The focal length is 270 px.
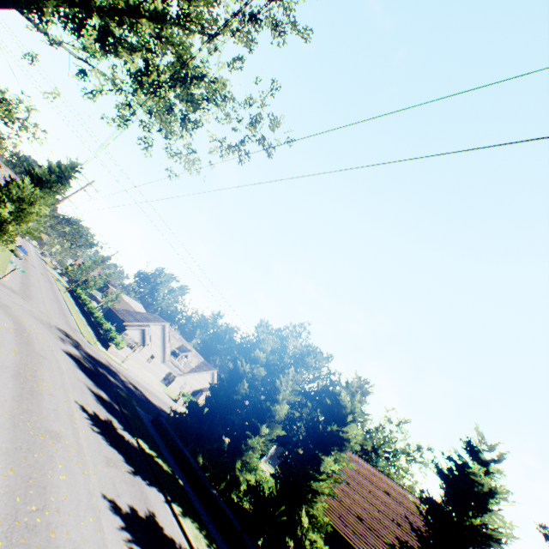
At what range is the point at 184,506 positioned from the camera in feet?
41.4

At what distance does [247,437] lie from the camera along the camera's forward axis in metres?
17.7

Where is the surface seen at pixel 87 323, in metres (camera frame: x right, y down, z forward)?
(-26.85, 7.10, 39.50)

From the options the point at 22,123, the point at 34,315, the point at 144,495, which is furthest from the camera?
the point at 22,123

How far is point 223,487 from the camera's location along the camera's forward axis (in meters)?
15.2

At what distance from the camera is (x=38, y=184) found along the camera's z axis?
2709cm

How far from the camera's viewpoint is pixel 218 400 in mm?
20469

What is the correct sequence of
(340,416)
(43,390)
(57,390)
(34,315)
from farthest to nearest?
(34,315) > (340,416) > (57,390) > (43,390)

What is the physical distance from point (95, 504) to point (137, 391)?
2030 centimetres

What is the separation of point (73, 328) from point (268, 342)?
72.1 ft

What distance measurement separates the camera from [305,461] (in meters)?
14.8

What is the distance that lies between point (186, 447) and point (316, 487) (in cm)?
1027

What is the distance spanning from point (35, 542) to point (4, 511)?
3.14 feet

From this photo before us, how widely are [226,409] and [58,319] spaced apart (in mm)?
19942

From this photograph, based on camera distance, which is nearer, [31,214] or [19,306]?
[31,214]

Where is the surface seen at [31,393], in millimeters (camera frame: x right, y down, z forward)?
(-9884, 4829, 11156)

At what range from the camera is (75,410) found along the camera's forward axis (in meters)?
12.8

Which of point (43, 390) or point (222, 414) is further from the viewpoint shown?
point (222, 414)

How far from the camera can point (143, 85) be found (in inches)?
706

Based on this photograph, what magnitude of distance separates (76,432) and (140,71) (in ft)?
61.5

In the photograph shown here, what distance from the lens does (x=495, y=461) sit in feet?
39.9

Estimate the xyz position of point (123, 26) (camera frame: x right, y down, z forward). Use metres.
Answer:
(-8.66, -14.29, 15.80)

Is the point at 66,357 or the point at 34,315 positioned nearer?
the point at 66,357
